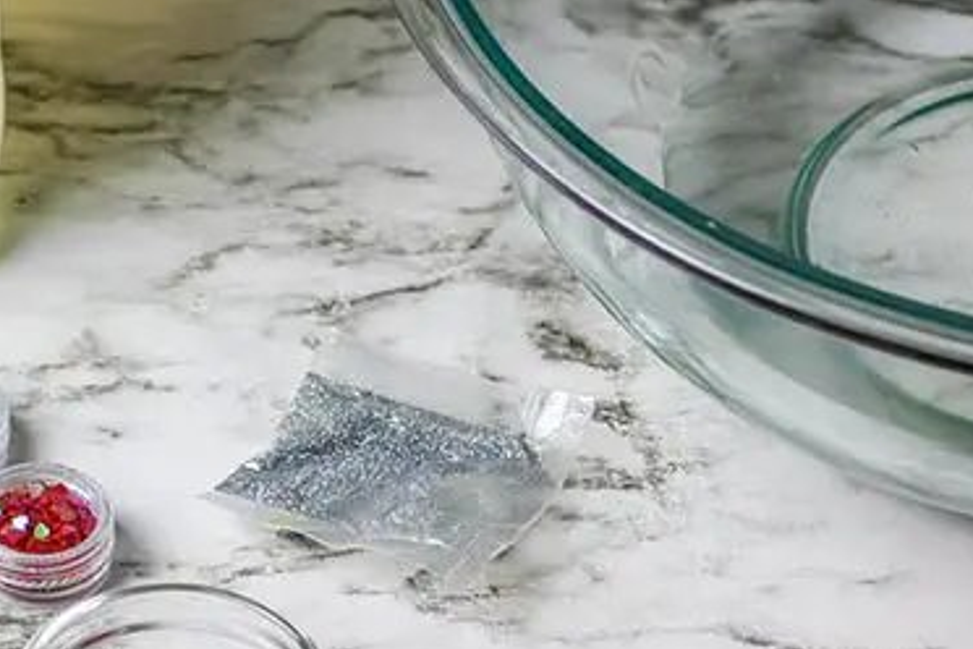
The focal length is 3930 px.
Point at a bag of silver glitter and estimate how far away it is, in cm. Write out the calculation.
Pixel: (411, 461)
Opposite edges: (223, 480), (568, 464)
Apparent size = √((568 - 223)² + (480 - 464)²) = 345 px
True size ≈ 7.2 cm
Depth = focal length · true size / apparent size = 3930 · 7.2 / 345 = 82.0 cm
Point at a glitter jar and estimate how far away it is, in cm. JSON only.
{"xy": [40, 535], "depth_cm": 78.6}
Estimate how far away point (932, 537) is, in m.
0.808
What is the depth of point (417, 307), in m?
0.858
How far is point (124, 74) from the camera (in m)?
0.917
